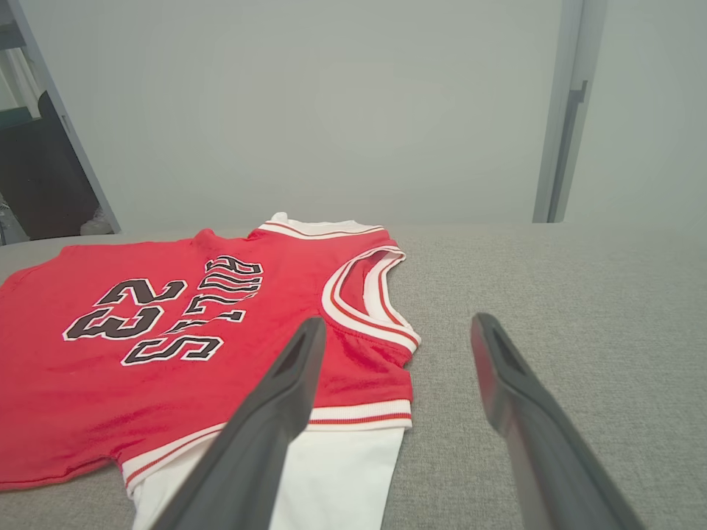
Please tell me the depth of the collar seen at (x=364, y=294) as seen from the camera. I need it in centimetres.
Around 31.0 cm.
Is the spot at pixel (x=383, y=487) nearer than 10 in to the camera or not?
Yes.
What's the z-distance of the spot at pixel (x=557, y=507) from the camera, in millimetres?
Looks like 52 mm.
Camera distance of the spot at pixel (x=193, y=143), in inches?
Maybe 30.9 in.
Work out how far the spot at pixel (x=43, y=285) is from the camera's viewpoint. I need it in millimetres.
The camera is 403 mm from the spot at pixel (x=43, y=285).
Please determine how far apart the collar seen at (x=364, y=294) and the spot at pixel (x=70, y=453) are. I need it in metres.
Somewhere around 0.214 m.
